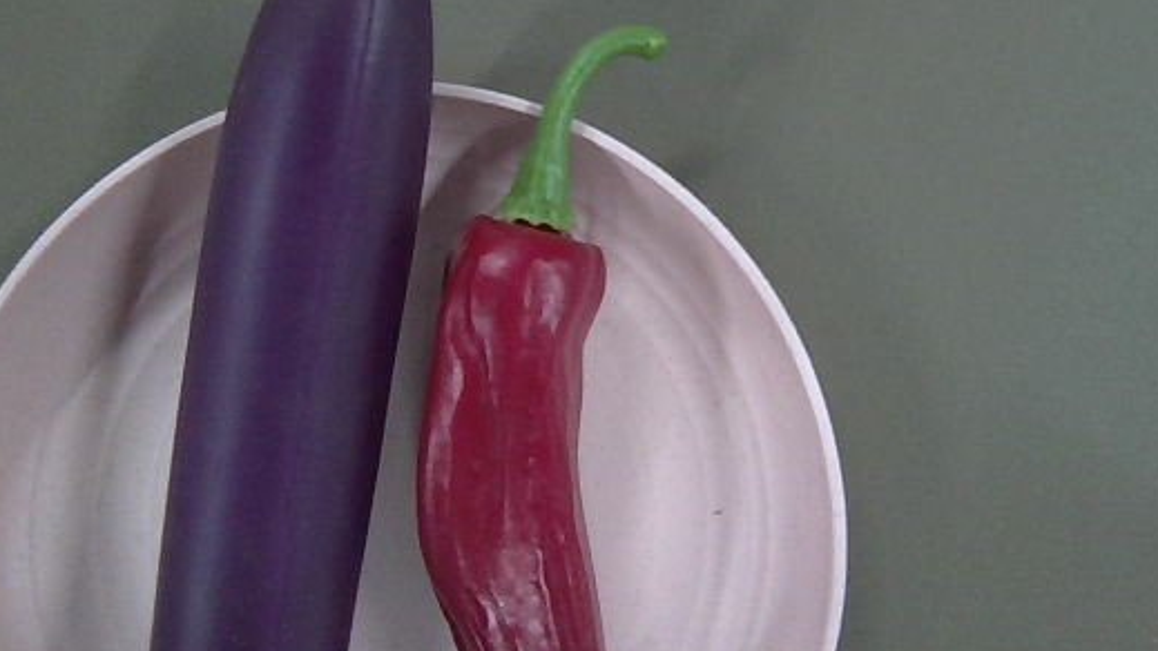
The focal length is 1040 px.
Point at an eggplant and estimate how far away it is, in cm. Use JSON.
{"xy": [315, 197], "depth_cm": 19.0}
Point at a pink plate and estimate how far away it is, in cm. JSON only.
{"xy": [712, 482], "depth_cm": 24.2}
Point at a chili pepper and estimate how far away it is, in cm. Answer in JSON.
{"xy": [498, 460], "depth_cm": 20.9}
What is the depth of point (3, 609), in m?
0.23
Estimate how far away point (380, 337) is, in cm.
20.2
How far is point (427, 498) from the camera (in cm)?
21.0
